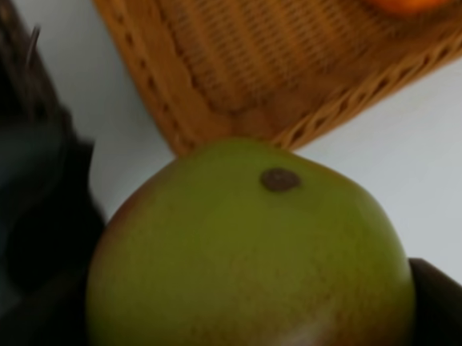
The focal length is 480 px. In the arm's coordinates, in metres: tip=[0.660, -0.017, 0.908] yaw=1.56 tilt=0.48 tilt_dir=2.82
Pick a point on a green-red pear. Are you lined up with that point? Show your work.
Green-red pear: pixel (246, 259)
Spot straight below the gripper: (248, 275)
Gap right in the image: about -0.008 m
Gap up in the image: about 0.010 m
Image right, in the arm's axes = (cos(yaw), sin(yaw)) = (cos(1.56), sin(1.56)) = (0.011, 1.000)
Image up, in the arm's axes = (-sin(yaw), cos(yaw)) = (-1.000, 0.011)
Move = gap right * image right + gap up * image up = -0.008 * (0.011, 1.000) + 0.010 * (-1.000, 0.011) = (-0.010, -0.008) m
Target = tip + move = (0.660, -0.017) + (-0.010, -0.008) = (0.650, -0.025) m
Distance to move = sqrt((-0.010)^2 + (-0.008)^2) = 0.013 m
Lined up (within 0.02 m)? 0.013 < 0.02, so yes
